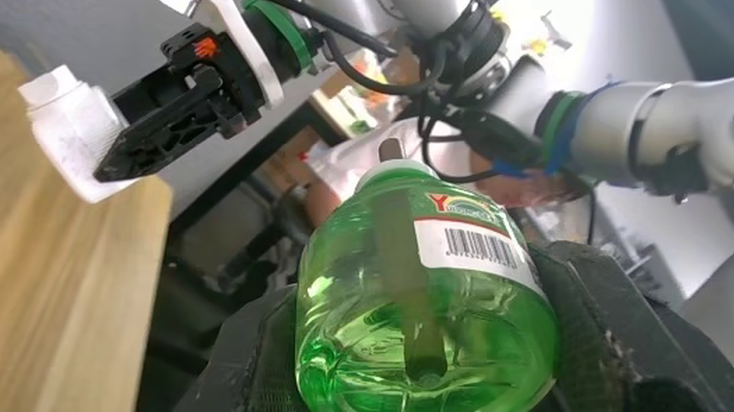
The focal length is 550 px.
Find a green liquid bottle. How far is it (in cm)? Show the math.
Pixel: (428, 326)
Endpoints: (298, 303), (547, 303)
Size in pixels = 547 - 298 = 249 px
Actual size ~ 3.8 cm
Depth = focal length * actual size / size in pixels = 550 * 3.8 / 249 = 8.4 cm
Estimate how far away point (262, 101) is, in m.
0.302
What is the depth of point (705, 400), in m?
0.063
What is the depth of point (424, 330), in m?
0.082
